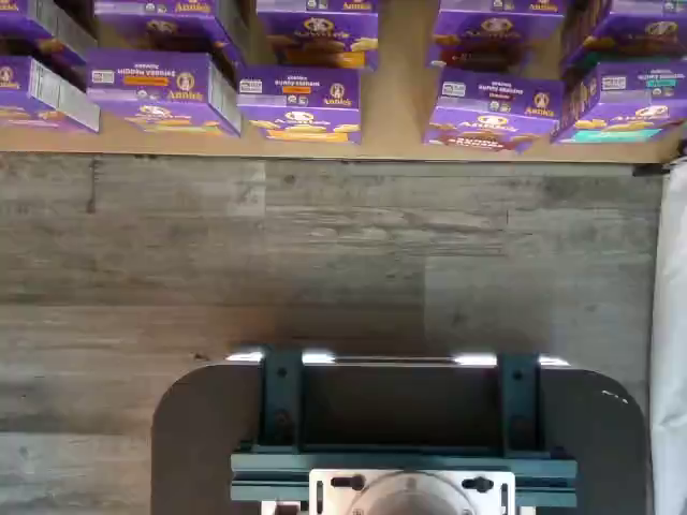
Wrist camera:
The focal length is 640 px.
### Estimate depth: point (356, 203). Measure in mm. Roughly is fine.
~991 millimetres

### Identify the one closer to the camera: point (476, 188) or point (451, 38).
point (451, 38)

### What's the 3D distance point (644, 271) to point (116, 343) (mm)? Roughly is fine.
~808 millimetres

### Work out how far point (384, 267) is from point (122, 433). Measure in mm. Roughly is fine.
~478 millimetres

### Say the depth of point (644, 271). Measure in mm. Roughly is fine.
~972 millimetres

